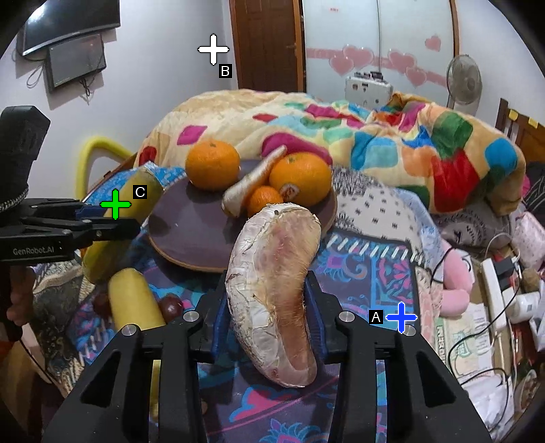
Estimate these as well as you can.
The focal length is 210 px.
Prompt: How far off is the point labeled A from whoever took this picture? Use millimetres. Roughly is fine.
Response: 118

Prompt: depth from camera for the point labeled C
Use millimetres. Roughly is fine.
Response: 146

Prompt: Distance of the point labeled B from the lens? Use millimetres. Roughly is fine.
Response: 1734

